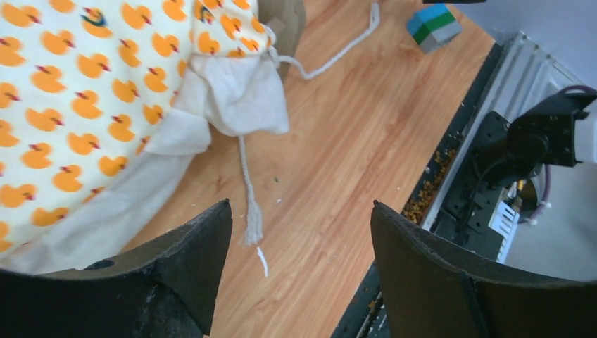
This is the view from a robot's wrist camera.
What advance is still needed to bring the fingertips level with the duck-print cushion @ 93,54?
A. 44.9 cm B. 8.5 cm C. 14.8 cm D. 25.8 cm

B

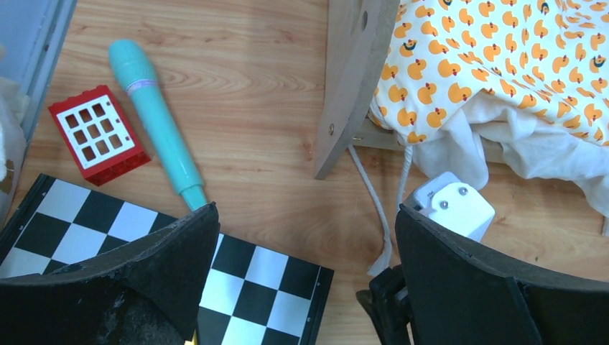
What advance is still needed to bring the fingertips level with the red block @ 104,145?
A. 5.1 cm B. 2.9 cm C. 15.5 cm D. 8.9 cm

C

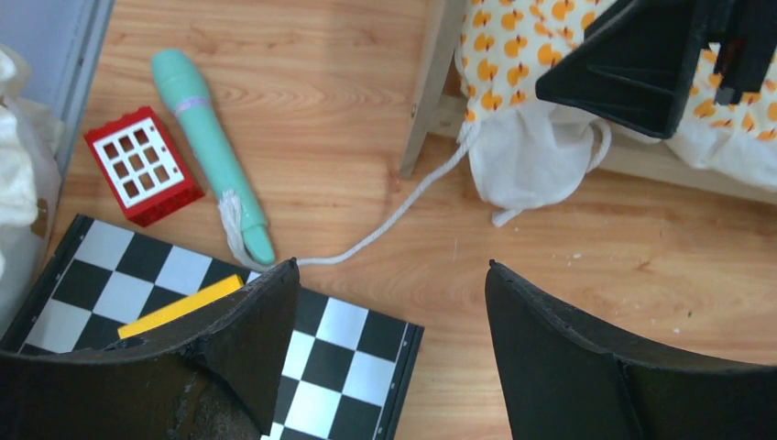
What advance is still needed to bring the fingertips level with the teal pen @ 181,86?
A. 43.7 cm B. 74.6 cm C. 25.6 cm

C

